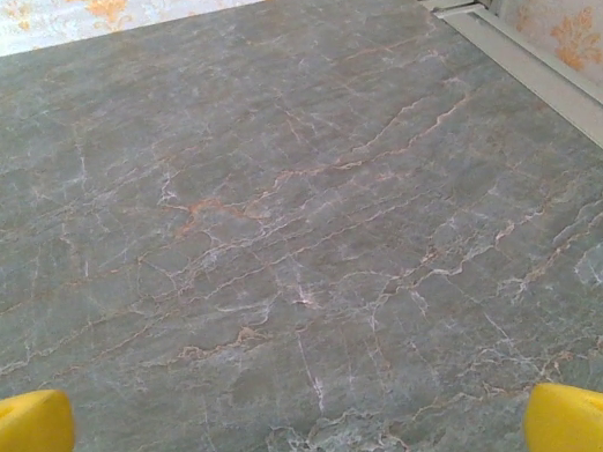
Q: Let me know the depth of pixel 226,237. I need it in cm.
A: It's about 21.8 centimeters away.
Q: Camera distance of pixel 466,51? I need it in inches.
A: That's 12.5 inches.
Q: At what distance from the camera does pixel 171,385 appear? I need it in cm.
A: About 16.7 centimeters.
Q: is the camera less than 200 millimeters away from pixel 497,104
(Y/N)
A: N
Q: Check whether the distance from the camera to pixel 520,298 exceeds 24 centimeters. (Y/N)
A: N
